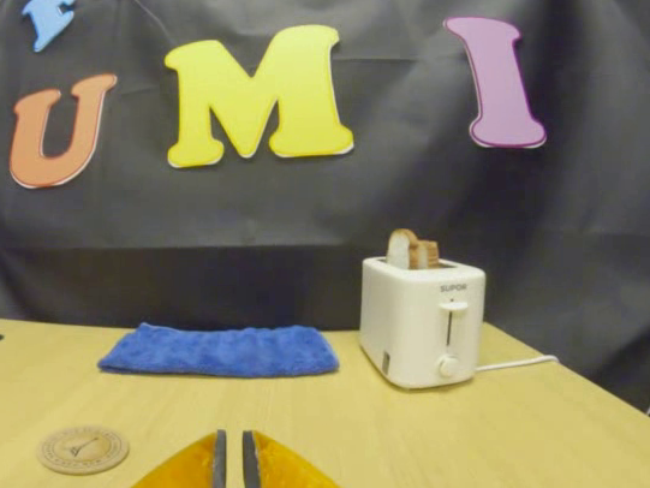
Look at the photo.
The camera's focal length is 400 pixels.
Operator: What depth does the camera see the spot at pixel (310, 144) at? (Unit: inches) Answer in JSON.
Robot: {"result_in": 26.5}
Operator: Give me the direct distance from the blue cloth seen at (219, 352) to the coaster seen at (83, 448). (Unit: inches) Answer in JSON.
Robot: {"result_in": 11.2}
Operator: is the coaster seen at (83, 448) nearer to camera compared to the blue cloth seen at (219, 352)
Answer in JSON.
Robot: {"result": true}
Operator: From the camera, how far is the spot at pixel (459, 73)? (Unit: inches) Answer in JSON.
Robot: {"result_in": 24.3}
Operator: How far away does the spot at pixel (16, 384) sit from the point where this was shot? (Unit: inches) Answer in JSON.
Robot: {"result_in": 13.9}
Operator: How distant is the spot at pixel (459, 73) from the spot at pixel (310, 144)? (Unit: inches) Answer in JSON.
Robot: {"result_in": 12.8}
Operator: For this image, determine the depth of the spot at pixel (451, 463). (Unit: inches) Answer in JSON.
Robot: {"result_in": 10.9}
